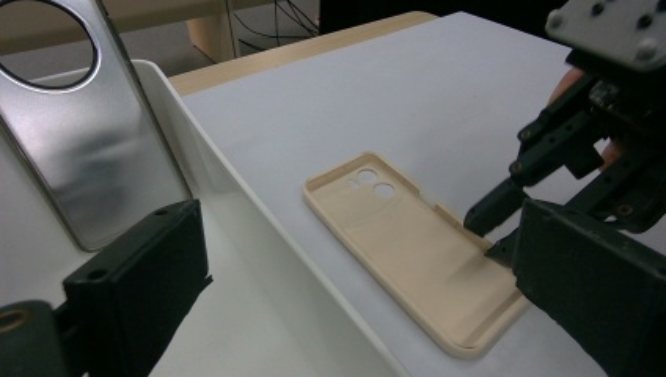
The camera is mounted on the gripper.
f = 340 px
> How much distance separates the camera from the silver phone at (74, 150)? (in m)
0.216 m.
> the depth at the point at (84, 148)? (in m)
0.219 m.
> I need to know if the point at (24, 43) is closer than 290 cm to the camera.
Yes.
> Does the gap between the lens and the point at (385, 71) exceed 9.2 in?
Yes.
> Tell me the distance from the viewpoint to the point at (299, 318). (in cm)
17.0 cm.
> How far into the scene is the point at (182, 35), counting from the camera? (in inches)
85.3 in.
